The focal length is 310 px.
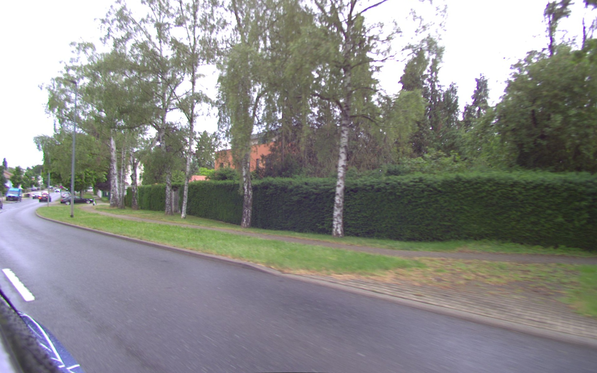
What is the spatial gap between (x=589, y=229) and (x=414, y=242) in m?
5.07

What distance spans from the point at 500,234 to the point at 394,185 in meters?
4.01

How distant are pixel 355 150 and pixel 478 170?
10.4 meters

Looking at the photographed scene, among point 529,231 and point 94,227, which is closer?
point 529,231

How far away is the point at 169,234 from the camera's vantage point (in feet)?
34.9

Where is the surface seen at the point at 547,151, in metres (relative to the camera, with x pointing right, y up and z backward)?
(11.06, 1.42, -13.55)

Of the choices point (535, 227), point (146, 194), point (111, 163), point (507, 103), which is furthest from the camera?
point (111, 163)

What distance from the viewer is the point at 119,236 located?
10695 millimetres

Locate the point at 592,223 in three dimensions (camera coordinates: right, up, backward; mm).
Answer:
(8880, -1107, -9222)

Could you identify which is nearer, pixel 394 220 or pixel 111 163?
pixel 394 220

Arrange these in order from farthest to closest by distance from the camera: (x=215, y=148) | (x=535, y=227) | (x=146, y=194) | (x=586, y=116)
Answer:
1. (x=146, y=194)
2. (x=215, y=148)
3. (x=586, y=116)
4. (x=535, y=227)

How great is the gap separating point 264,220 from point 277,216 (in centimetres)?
122

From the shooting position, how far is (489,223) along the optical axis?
1084 cm

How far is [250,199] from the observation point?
1682 cm

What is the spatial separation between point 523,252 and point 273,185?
11.8 metres

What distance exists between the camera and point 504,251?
8990 mm

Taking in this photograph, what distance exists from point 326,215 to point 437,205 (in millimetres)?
5050

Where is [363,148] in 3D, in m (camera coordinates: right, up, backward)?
(5.77, 3.03, -25.90)

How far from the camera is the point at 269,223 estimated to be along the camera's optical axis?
17.9 m

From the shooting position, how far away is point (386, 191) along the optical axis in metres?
13.2

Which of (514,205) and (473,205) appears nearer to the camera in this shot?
(514,205)

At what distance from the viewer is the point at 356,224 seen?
13.9 meters

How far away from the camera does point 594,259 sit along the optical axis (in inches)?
322
